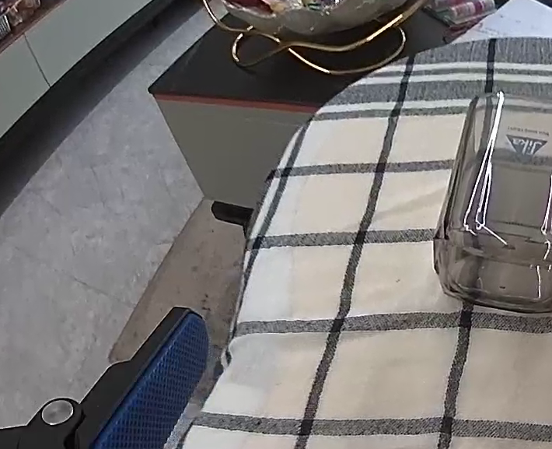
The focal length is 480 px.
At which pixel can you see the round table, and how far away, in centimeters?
(380,426), 18.8 centimeters

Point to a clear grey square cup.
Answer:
(516, 220)

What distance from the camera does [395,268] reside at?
234mm

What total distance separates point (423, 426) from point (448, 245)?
3.08 inches

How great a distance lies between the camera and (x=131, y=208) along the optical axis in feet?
3.649

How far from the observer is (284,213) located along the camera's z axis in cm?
28.0

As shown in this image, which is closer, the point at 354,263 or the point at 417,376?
the point at 417,376

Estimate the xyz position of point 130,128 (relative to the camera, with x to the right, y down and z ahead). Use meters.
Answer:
(-0.436, -0.262, 1.337)

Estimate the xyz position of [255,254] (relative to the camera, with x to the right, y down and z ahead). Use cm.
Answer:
(-1.2, 1.6, 26.8)

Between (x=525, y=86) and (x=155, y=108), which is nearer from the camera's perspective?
(x=525, y=86)

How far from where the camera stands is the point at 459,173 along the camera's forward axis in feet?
0.641

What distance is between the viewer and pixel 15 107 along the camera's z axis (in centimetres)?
121.0

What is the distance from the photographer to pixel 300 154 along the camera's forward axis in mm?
308

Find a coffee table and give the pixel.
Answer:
(225, 92)

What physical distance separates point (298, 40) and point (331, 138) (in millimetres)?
226

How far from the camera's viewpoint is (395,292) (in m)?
0.226

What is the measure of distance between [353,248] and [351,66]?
1.019ft

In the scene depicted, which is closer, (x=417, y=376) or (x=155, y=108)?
(x=417, y=376)

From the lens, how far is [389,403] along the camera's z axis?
193 millimetres

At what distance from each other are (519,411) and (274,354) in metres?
0.115
